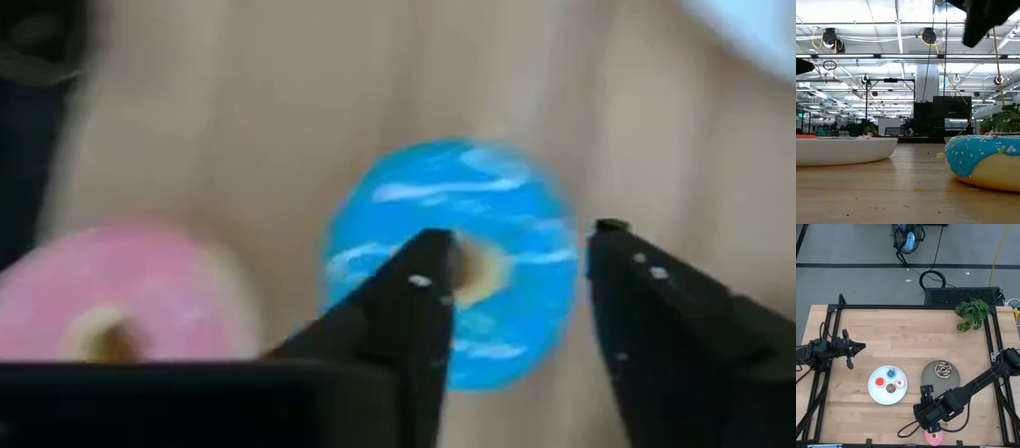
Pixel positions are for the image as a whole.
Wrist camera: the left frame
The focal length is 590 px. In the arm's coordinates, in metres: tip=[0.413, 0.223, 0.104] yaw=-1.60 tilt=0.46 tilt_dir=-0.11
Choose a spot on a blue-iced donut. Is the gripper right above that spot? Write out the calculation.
Blue-iced donut: pixel (517, 197)
Where the gripper would land: (491, 225)
Offset right in the image ≈ 0.008 m
Offset up in the image ≈ 0.008 m
Image right, in the arm's axes = (cos(yaw), sin(yaw)) = (cos(-1.60), sin(-1.60)) = (-0.029, -1.000)
Image up, in the arm's axes = (-sin(yaw), cos(yaw)) = (1.000, -0.029)
Move = offset right × image right + offset up × image up = 0.008 × (-0.029, -1.000) + 0.008 × (1.000, -0.029) = (0.008, -0.008) m
New position = tip + move = (0.413, 0.223) + (0.008, -0.008) = (0.421, 0.215) m
Length of the move = √(0.008² + (-0.008)²) = 0.011 m
Lined up (within 0.02 m)? 0.011 < 0.02, so yes
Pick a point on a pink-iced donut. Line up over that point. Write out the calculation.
Pink-iced donut: pixel (110, 311)
Where the gripper would land: (491, 225)
Offset right in the image ≈ -0.109 m
Offset up in the image ≈ -0.025 m
Image right, in the arm's axes = (cos(yaw), sin(yaw)) = (cos(-1.60), sin(-1.60)) = (-0.029, -1.000)
Image up, in the arm's axes = (-sin(yaw), cos(yaw)) = (1.000, -0.029)
Move = offset right × image right + offset up × image up = -0.109 × (-0.029, -1.000) + (-0.025) × (1.000, -0.029) = (-0.022, 0.110) m
New position = tip + move = (0.413, 0.223) + (-0.022, 0.110) = (0.391, 0.333) m
Length of the move = √((-0.022)² + 0.110²) = 0.112 m
Lined up to begin with (within 0.02 m)? 0.112 ≥ 0.02, so no
